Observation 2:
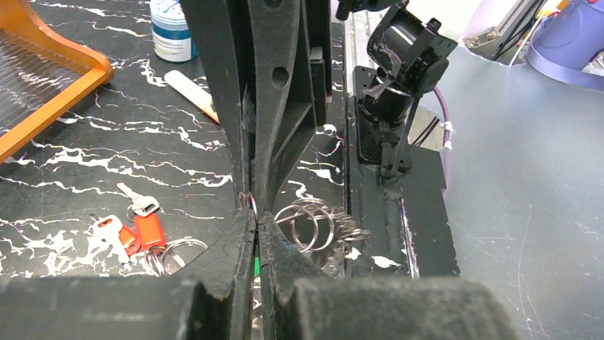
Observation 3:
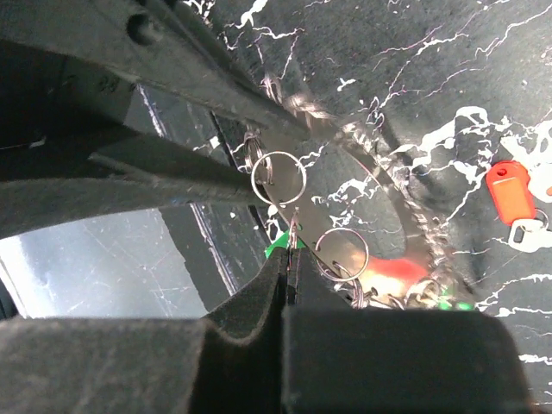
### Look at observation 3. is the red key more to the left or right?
right

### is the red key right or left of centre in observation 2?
left

